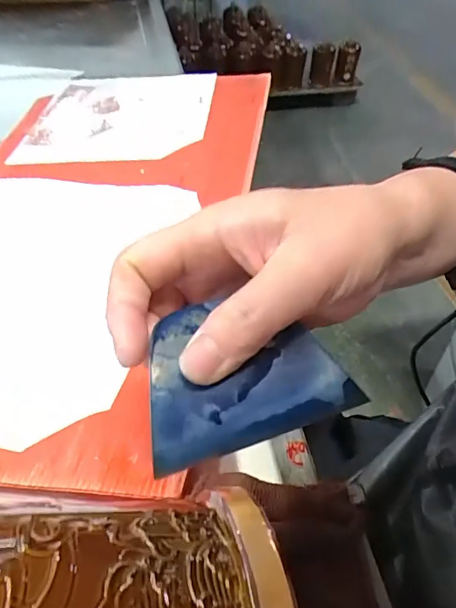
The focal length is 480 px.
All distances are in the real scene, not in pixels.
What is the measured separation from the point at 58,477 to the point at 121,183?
10.79 inches

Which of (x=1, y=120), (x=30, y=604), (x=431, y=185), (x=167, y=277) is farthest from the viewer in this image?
(x=1, y=120)

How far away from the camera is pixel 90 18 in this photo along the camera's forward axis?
0.716m

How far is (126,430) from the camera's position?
0.263 meters

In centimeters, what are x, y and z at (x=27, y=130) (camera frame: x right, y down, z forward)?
(-22.1, -19.1, 52.8)

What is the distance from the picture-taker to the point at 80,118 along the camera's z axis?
53.2 cm

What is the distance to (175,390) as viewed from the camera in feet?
0.559

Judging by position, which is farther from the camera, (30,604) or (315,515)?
(315,515)

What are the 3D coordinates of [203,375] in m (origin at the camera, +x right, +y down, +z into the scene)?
(-0.009, 0.025, 0.168)

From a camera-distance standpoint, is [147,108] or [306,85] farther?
[306,85]

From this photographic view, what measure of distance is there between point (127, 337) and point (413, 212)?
137 millimetres

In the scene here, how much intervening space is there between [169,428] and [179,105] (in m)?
0.446

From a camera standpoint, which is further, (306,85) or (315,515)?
(306,85)

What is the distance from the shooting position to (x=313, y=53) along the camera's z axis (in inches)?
87.94

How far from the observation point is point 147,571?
0.120 meters

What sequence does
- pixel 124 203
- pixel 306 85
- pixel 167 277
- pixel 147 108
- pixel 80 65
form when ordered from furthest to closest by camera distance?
pixel 306 85 > pixel 80 65 > pixel 147 108 > pixel 124 203 > pixel 167 277

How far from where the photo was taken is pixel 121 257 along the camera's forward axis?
0.190 metres

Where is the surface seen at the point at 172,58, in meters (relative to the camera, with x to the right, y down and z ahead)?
(-0.085, -0.378, 0.735)

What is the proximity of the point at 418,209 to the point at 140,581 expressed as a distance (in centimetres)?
18.4

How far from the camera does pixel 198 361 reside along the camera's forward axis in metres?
0.168

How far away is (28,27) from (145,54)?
0.169 metres

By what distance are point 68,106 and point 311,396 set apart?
513mm

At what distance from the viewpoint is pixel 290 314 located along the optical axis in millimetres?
172
